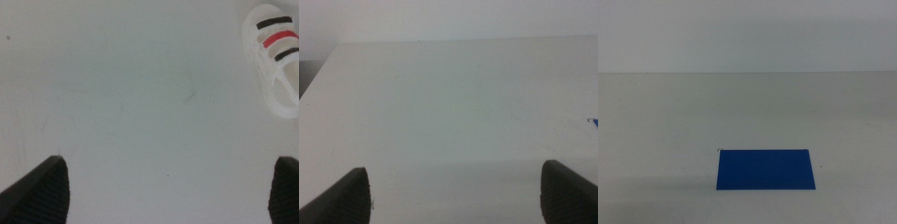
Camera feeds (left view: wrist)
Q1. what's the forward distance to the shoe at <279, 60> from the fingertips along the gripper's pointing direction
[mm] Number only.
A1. 239

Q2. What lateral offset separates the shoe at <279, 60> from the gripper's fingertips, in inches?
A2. right 4.8

